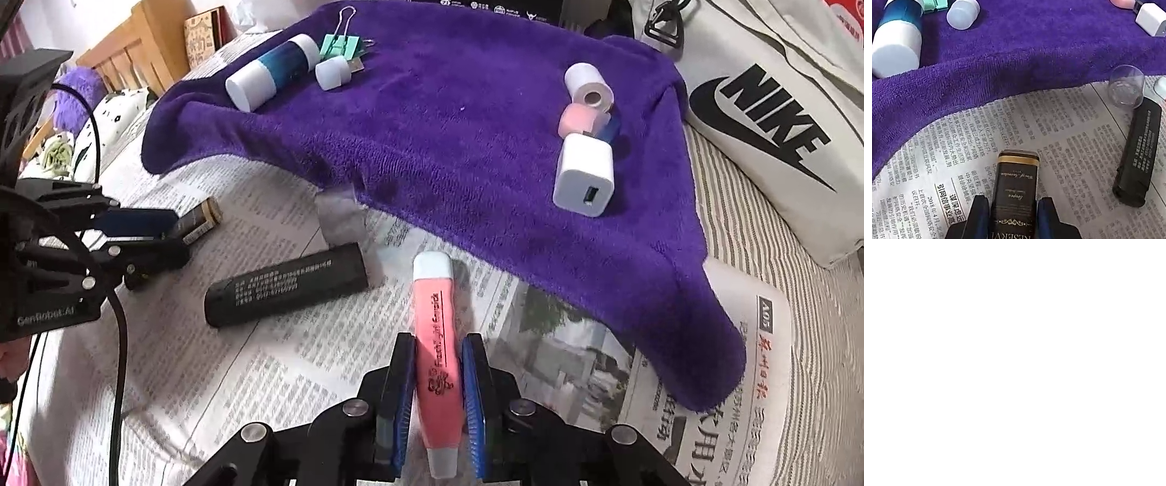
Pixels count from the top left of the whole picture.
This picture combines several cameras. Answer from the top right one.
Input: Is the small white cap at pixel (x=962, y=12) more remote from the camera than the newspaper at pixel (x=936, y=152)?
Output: yes
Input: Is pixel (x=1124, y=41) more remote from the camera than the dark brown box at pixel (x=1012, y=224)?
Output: yes
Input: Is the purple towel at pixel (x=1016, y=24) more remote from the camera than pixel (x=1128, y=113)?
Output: yes
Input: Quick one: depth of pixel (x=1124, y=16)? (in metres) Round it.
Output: 0.23
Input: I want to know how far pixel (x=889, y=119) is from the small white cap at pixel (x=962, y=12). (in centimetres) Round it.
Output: 11
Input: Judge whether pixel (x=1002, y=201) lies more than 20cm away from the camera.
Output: no
